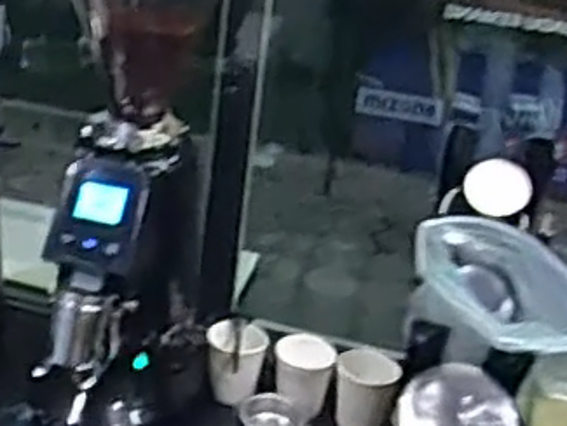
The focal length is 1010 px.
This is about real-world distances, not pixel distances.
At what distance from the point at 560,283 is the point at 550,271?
1.5cm

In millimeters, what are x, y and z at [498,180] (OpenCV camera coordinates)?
(191, -31, 947)

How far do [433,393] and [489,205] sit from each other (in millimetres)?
177

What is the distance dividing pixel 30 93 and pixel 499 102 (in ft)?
2.351

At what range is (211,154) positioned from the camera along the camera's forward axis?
1246 mm

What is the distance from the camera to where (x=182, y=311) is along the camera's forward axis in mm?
1154

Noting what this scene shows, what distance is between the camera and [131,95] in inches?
41.15

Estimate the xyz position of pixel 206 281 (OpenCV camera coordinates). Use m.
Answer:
(-0.099, 0.087, 1.297)

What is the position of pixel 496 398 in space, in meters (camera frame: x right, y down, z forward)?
(0.193, 0.169, 0.993)

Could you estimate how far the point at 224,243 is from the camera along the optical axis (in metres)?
1.294

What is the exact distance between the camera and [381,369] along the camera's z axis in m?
1.175

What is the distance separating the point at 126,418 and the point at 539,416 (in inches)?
17.44

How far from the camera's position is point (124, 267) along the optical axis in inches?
40.05

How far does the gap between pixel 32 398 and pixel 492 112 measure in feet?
2.145

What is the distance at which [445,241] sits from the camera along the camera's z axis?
93.0cm

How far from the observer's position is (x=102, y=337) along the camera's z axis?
104.0 cm

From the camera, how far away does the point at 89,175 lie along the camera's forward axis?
40.62 inches
